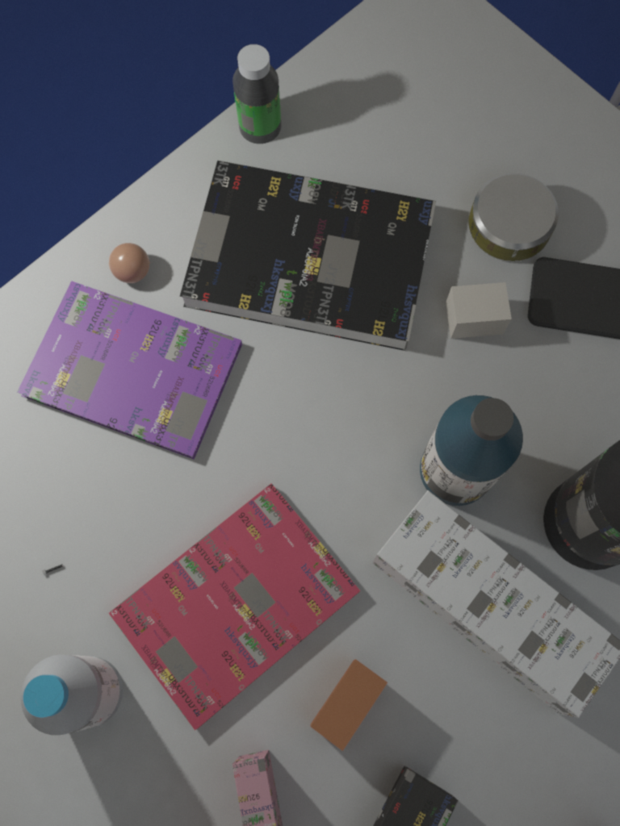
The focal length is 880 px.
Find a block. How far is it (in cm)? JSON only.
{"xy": [478, 310], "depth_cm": 83.4}
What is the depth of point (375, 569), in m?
0.80
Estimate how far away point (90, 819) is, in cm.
74.6
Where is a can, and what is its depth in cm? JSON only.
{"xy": [513, 217], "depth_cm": 86.7}
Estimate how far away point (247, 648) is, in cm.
77.3
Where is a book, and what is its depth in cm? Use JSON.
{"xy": [131, 369], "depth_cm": 84.6}
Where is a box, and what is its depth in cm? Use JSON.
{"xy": [500, 606], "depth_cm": 73.3}
